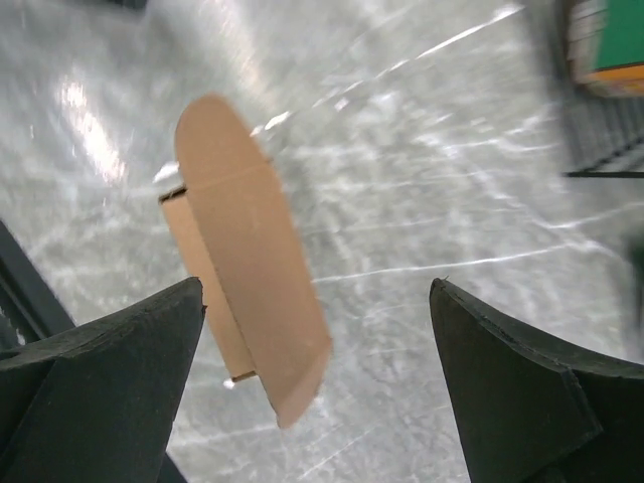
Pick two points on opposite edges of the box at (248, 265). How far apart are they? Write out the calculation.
Actual size ≈ 16.3 cm
Opposite edges: (185, 109), (306, 407)
Apparent size = √((306 - 185)² + (407 - 109)²) = 322 px
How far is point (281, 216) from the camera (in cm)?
20.7
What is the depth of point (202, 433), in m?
0.331
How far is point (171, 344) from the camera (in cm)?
11.9
